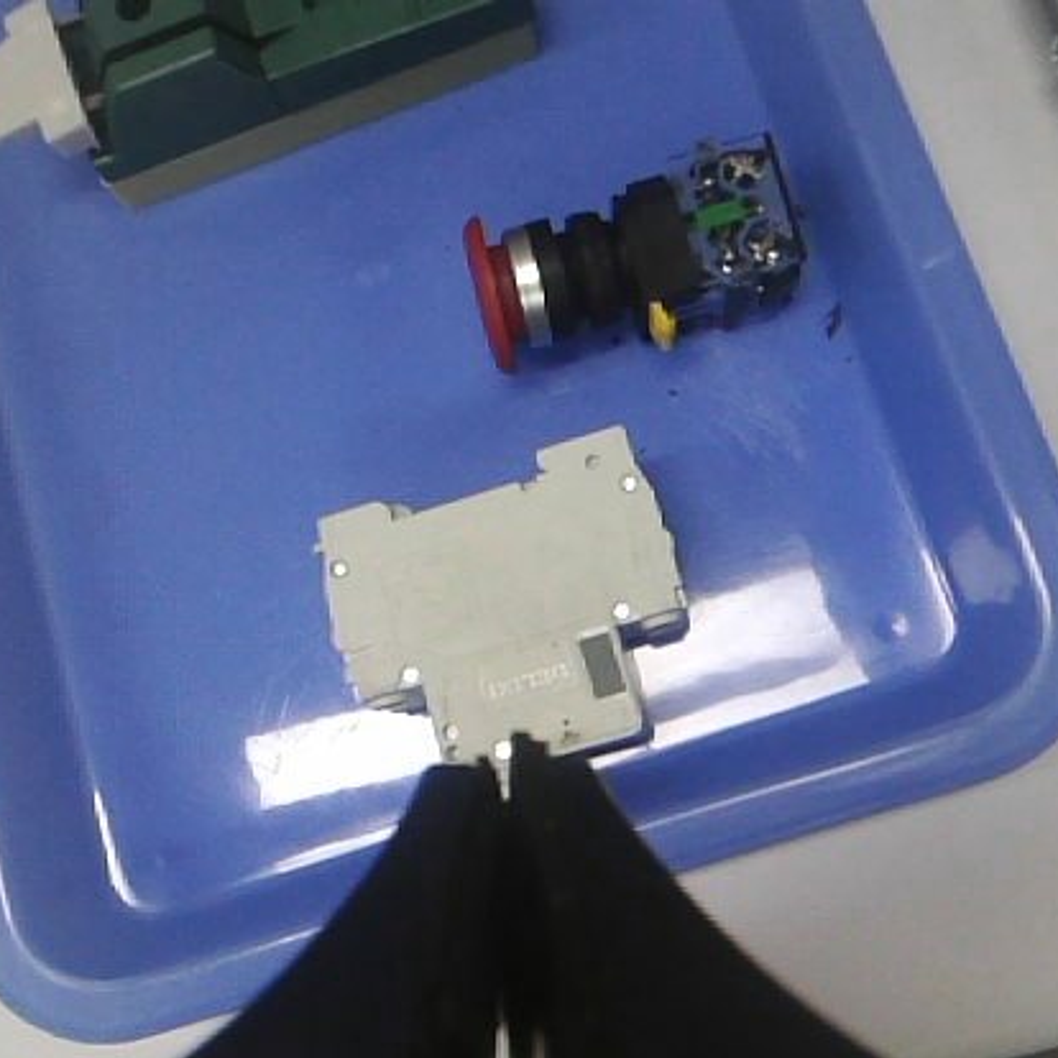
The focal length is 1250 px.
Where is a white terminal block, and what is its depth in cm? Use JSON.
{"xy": [489, 612], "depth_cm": 27.5}
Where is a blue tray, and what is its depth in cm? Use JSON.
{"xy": [121, 407], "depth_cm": 33.5}
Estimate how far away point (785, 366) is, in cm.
31.1
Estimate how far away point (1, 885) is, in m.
0.291
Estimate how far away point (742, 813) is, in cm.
27.3
